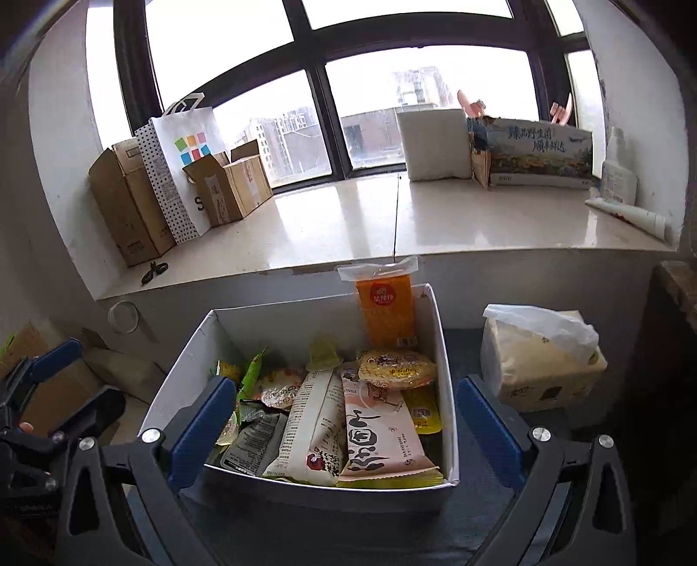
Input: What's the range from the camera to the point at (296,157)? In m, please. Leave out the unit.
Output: 0.809
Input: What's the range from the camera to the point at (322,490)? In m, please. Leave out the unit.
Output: 0.139
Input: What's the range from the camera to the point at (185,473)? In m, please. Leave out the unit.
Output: 0.062
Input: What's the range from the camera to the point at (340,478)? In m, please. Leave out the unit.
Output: 0.161
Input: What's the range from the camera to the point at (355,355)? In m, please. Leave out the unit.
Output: 0.348
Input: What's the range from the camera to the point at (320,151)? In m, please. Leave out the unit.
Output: 0.785
